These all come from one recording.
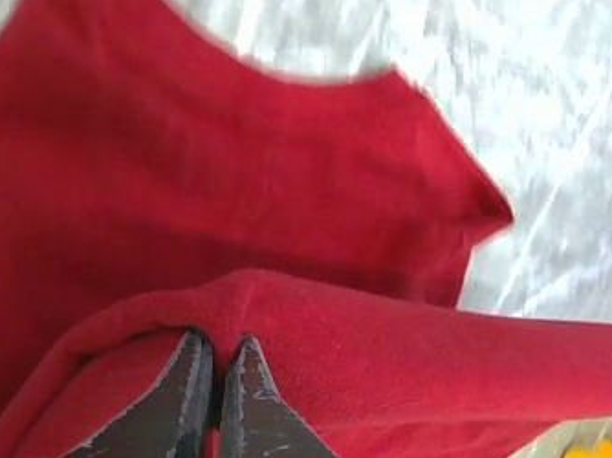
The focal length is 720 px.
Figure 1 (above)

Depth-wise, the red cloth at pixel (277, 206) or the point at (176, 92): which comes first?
the point at (176, 92)

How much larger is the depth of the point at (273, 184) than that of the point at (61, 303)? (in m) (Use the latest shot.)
about 0.062 metres

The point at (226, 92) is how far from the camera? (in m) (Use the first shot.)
about 0.290 metres

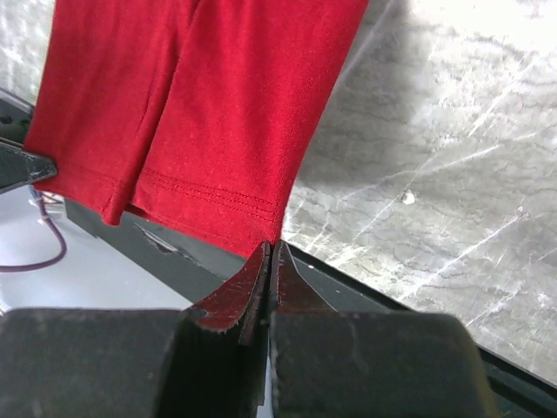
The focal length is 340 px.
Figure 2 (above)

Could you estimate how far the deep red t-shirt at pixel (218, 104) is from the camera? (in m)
about 0.202 metres

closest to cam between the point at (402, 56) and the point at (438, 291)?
the point at (402, 56)

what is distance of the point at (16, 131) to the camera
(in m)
about 0.395 metres

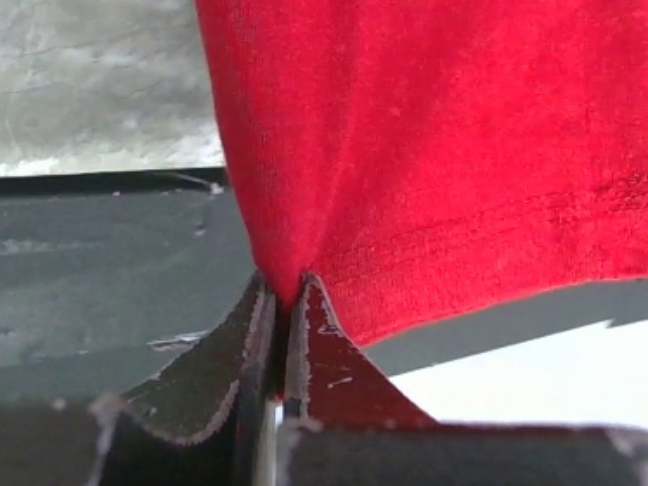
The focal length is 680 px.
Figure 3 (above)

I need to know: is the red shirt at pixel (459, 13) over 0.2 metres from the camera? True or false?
false

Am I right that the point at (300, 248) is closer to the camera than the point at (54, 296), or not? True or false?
true

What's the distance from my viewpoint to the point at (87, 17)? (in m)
about 0.173 metres

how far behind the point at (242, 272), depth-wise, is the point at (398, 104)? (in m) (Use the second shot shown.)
about 0.088 metres

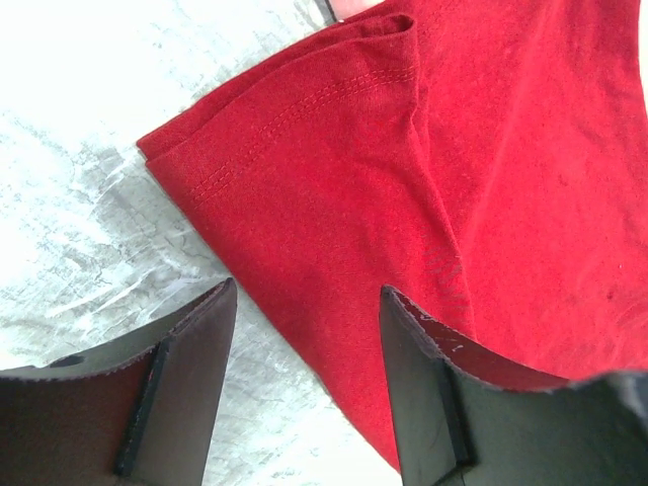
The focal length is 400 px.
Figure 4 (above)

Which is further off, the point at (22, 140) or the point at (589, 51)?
the point at (589, 51)

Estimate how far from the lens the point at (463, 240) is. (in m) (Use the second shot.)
about 0.201 metres

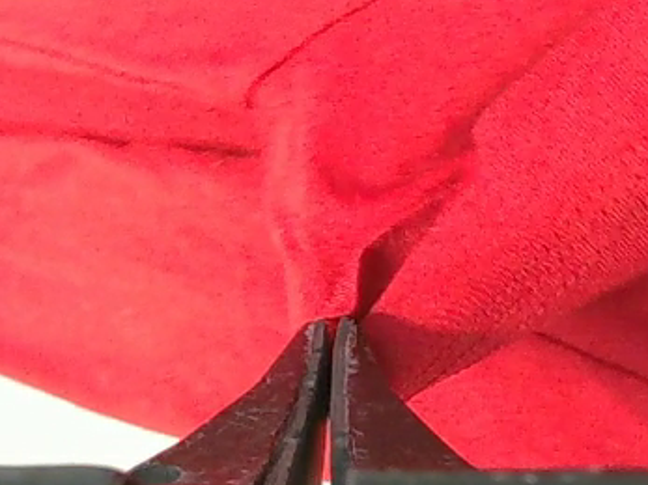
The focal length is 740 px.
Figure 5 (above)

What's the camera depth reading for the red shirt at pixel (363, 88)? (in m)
about 0.171 metres

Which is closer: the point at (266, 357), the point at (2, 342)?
the point at (266, 357)

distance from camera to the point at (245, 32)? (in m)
about 0.189 metres

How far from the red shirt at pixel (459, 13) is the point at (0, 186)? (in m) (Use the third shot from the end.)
about 0.134 metres

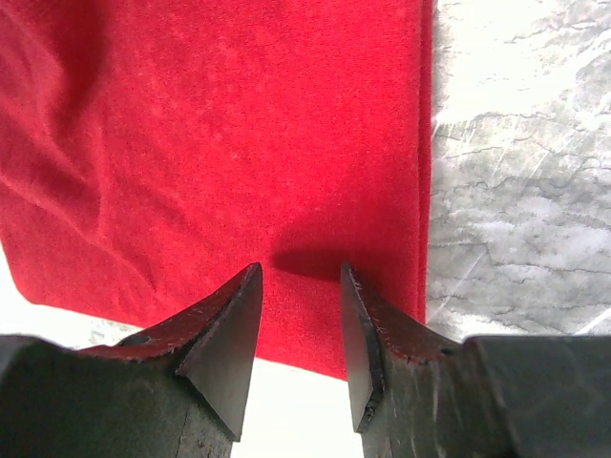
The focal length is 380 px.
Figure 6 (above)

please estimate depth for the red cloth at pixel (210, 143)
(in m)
about 0.146 metres

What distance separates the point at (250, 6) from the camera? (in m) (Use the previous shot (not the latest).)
about 0.187 metres

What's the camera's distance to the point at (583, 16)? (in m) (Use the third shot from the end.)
about 0.257 metres

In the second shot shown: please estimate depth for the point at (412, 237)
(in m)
about 0.216 metres

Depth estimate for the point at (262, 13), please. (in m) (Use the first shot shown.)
about 0.281 metres

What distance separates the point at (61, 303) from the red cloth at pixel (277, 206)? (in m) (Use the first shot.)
about 0.108 metres

